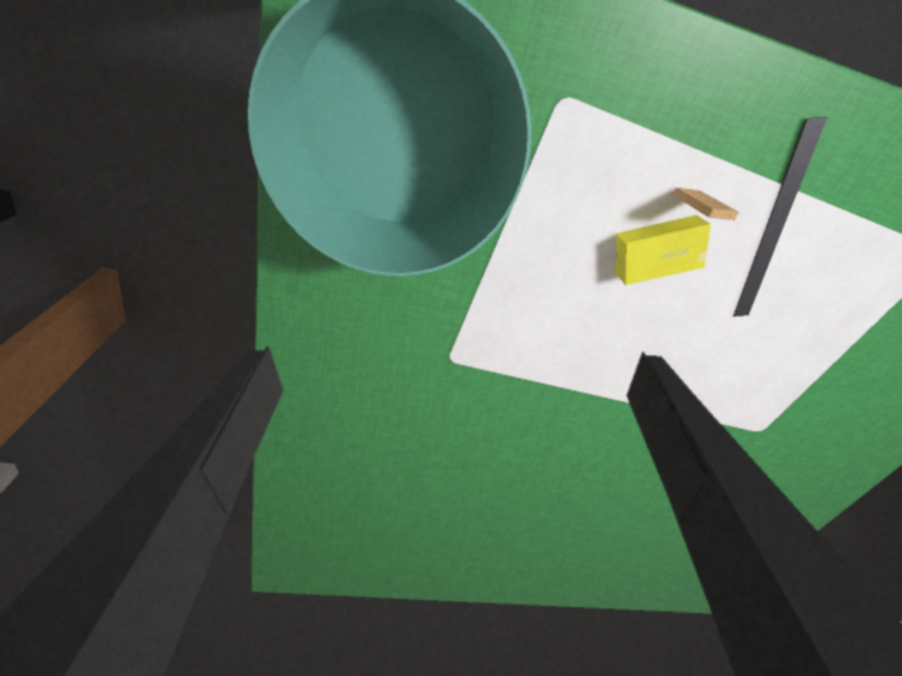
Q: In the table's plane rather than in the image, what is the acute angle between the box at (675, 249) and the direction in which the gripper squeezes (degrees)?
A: 13
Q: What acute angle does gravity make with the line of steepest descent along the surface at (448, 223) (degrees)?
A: 8
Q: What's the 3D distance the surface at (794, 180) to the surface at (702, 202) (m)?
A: 0.138
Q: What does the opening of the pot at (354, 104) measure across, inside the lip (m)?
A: 0.207
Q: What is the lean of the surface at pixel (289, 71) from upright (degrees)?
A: 8
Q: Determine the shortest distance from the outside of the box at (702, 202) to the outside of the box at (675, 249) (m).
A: 0.019
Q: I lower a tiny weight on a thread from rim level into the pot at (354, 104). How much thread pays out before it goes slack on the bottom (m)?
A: 0.100
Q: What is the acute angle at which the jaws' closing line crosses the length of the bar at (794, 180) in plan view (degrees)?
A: 86
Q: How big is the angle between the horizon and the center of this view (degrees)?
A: 55
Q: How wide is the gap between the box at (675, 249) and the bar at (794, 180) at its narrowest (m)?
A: 0.080
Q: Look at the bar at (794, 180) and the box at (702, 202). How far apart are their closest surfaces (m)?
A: 0.091
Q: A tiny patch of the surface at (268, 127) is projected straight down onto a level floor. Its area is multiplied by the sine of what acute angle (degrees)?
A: 5
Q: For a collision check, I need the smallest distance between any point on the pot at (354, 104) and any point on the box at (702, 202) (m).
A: 0.197
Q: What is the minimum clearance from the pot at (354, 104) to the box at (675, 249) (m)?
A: 0.164
